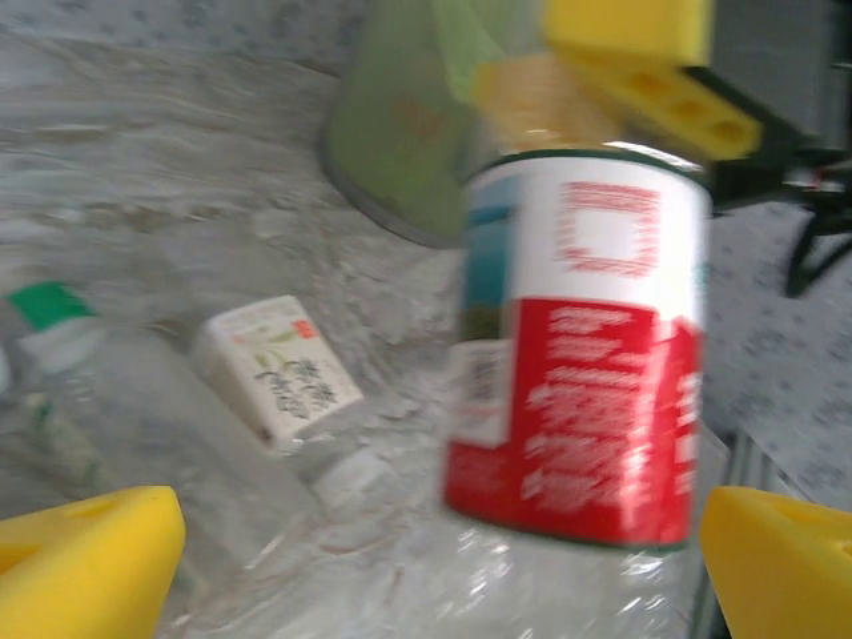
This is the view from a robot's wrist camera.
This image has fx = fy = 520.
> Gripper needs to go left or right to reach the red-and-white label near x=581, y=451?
right
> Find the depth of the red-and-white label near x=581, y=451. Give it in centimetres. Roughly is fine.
11 cm
